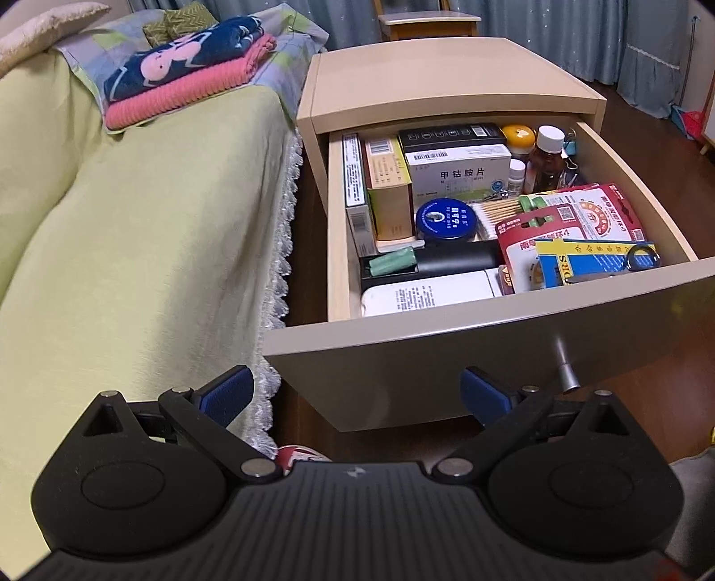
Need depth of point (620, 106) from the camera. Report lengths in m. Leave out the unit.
1.273

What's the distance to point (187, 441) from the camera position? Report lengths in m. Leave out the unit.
0.071

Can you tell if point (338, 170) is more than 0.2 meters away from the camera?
Yes

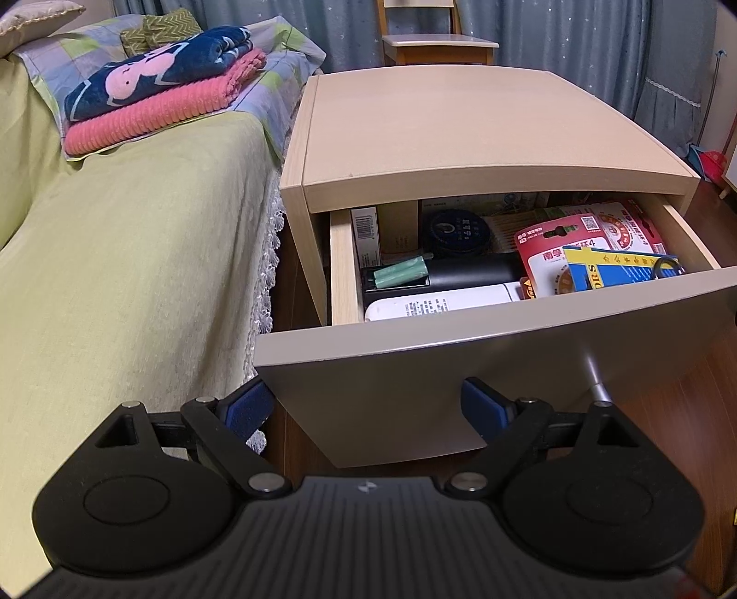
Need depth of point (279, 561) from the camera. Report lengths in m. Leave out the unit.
0.040

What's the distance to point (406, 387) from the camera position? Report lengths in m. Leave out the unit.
0.136

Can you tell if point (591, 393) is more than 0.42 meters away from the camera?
No

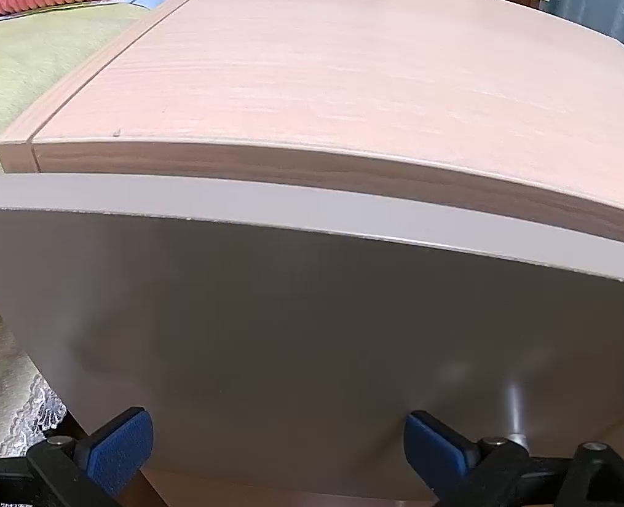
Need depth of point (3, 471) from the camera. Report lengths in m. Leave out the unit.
0.072

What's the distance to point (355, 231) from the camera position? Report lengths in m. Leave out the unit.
0.084

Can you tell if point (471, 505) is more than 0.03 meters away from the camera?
Yes

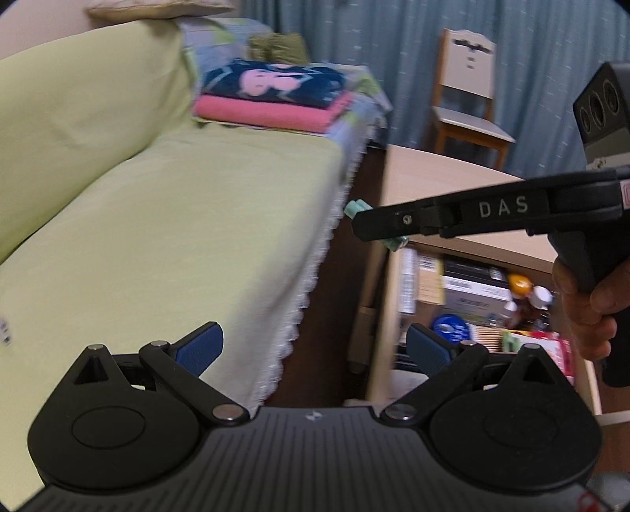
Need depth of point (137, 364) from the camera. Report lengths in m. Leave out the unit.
0.081

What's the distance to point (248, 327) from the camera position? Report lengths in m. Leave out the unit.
0.426

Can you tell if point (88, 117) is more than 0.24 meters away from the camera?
Yes

